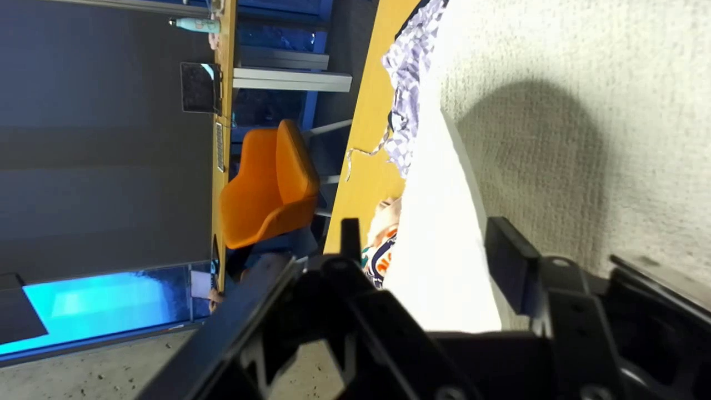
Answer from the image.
1. What's the camera depth reading for the plate at pixel (444, 261)? Measure in meters.
0.37m
2. Camera distance of pixel (454, 148)? Measure in meters.
0.34m
3. Would pixel (590, 374) be more than 0.04m from the camera in this shot?
Yes
4. Of pixel (104, 173) and pixel (51, 75), is the latter farther from the camera?
No
5. Tell me which of pixel (123, 55) and pixel (69, 215) sits nearer to the lens.
Pixel (123, 55)
6. Is it more than 5m from the camera to pixel (49, 173)?
No
7. Measure how far pixel (104, 173) and the plate at pixel (444, 261) are from each other. Measure in meters.
3.17m
